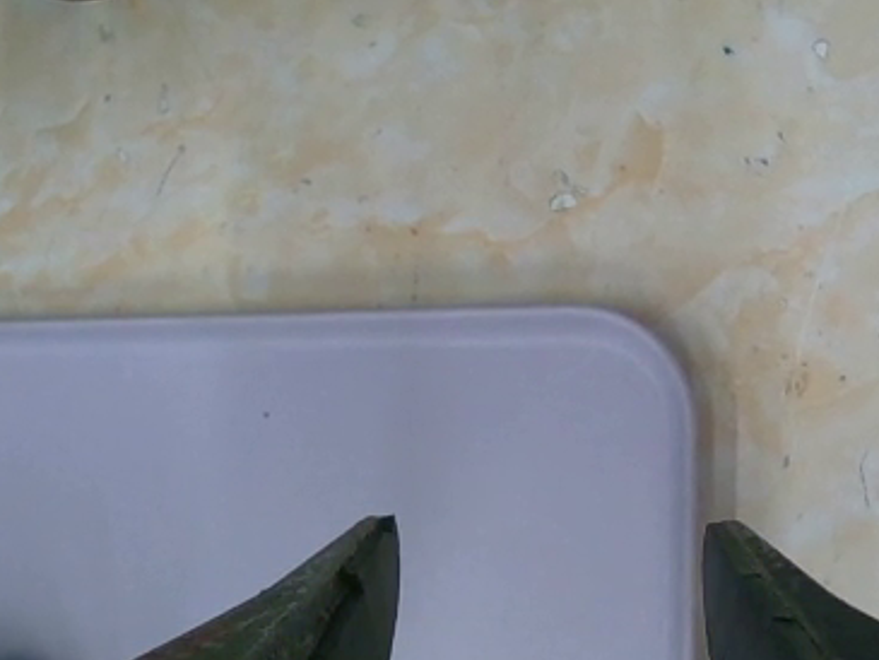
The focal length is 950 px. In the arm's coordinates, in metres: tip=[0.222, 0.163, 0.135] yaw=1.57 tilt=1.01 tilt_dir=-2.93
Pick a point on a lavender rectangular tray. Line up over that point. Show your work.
Lavender rectangular tray: pixel (90, 482)
Going straight down, the gripper lands at: (698, 528)
Offset right in the picture ≈ -0.213 m
Offset up in the picture ≈ 0.014 m
Picture right, in the arm's axes = (cos(yaw), sin(yaw)) = (cos(1.57), sin(1.57)) = (0.001, 1.000)
Picture up, in the arm's axes = (-sin(yaw), cos(yaw)) = (-1.000, 0.001)
Move = offset right × picture right + offset up × picture up = -0.213 × (0.001, 1.000) + 0.014 × (-1.000, 0.001) = (-0.014, -0.213) m
Goal = tip + move = (0.222, 0.163) + (-0.014, -0.213) = (0.208, -0.050) m
Distance to move = √((-0.014)² + (-0.213)²) = 0.213 m
Lined up already (within 0.02 m)? 0.213 ≥ 0.02, so no
